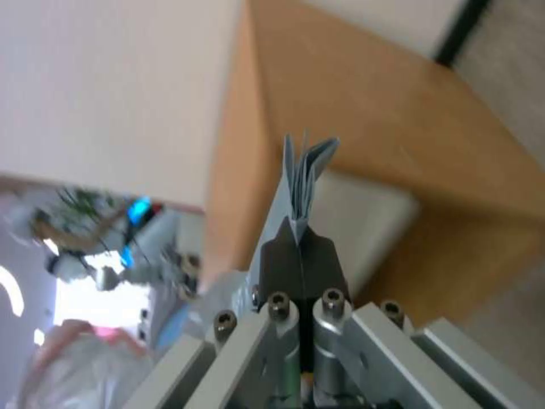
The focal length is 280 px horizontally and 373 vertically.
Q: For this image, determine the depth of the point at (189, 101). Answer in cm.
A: I'd say 53.3 centimetres.
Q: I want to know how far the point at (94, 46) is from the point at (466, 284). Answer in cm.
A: The distance is about 66.1 centimetres.
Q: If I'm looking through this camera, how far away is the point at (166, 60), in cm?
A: About 48.3 centimetres.
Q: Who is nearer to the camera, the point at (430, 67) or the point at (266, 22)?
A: Pretty sure it's the point at (266, 22).
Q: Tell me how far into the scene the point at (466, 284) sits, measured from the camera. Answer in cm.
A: That's 42.3 centimetres.
